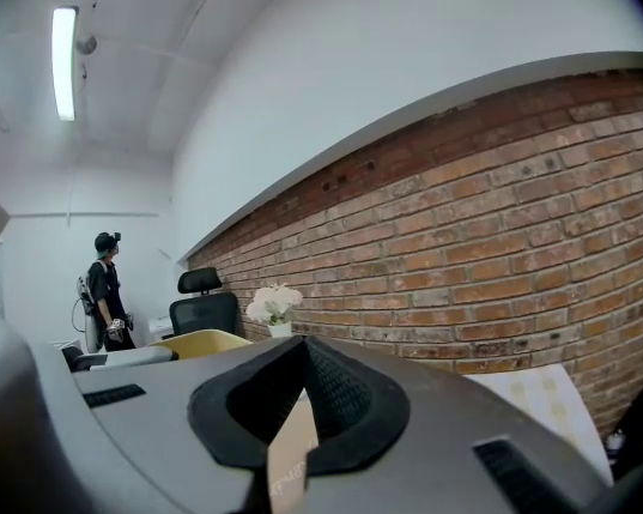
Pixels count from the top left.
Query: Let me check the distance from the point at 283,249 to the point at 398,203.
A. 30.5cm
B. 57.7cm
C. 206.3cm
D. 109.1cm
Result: B
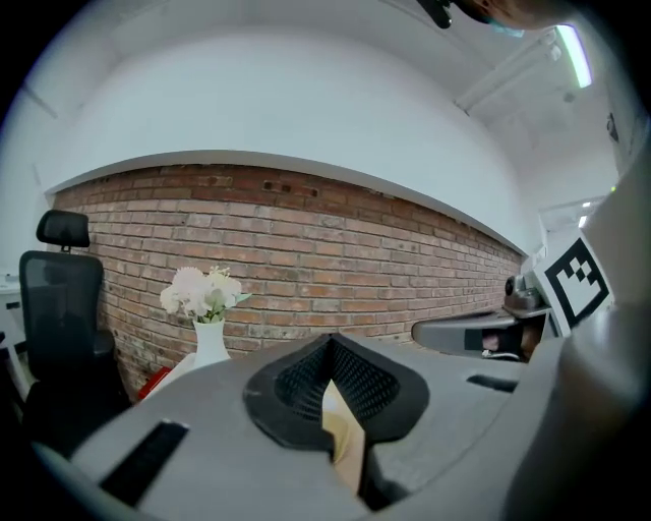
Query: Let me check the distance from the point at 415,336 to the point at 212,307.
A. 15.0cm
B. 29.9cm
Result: B
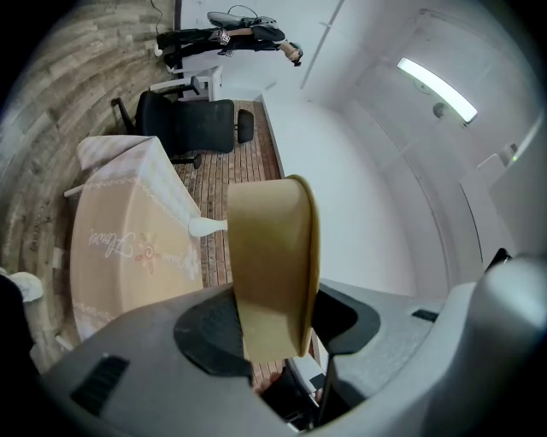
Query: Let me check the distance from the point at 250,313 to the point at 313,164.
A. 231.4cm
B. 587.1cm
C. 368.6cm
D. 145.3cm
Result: D
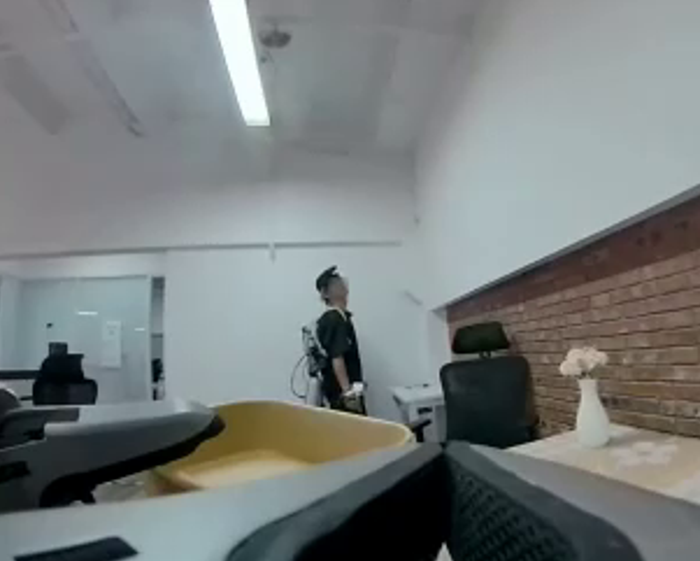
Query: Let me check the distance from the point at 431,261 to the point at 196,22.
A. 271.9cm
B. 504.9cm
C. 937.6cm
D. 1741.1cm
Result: A
